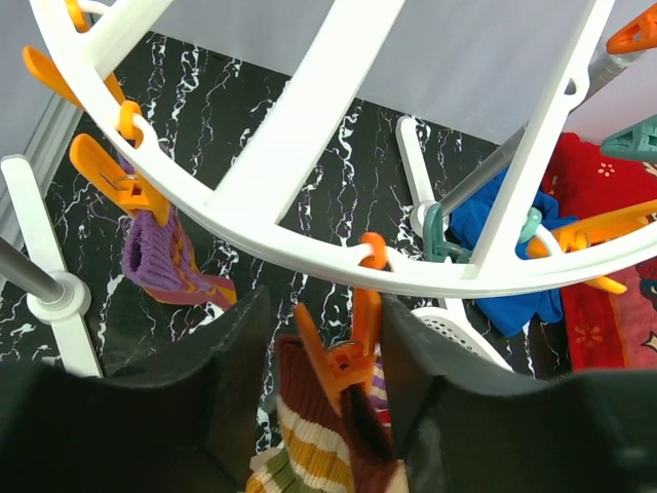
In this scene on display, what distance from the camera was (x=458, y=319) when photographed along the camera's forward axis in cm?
51.1

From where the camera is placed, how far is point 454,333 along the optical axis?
520 mm

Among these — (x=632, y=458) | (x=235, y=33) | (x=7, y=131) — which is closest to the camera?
(x=632, y=458)

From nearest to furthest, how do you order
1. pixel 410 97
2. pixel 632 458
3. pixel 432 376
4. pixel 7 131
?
pixel 632 458 < pixel 432 376 < pixel 7 131 < pixel 410 97

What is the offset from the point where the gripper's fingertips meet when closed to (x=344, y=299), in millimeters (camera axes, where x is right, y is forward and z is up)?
(22, 420, -50)

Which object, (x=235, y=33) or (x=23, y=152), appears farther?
(x=235, y=33)

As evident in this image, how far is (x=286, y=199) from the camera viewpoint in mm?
133

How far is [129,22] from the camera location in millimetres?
146

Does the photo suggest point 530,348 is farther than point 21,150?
Yes

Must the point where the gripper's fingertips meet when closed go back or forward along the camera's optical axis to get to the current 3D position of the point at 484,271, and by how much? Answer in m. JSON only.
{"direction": "back", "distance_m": 0.024}

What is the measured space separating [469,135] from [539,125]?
661 millimetres

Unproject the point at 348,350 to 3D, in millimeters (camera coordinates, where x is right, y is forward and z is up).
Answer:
(7, 146, -37)

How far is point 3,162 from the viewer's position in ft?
1.549

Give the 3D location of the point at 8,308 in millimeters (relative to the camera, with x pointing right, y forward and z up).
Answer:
(-364, 449, -66)

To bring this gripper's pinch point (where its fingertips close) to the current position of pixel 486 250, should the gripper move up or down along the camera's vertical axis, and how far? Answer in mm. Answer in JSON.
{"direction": "up", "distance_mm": 19}

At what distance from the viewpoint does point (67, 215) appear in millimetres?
499

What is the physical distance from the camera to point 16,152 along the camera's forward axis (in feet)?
1.682

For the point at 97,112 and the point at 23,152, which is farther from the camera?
the point at 23,152

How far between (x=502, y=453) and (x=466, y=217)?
1.984ft

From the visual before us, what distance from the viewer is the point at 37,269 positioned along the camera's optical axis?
0.363m

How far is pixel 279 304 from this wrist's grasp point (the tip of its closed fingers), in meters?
0.400

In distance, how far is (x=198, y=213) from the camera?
125 millimetres

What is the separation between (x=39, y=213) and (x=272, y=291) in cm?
29.5

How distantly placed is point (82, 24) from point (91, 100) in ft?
0.134

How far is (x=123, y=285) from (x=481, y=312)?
51.4 centimetres

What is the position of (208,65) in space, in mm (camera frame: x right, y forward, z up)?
(-193, 634, 295)

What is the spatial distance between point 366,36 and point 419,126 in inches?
23.93
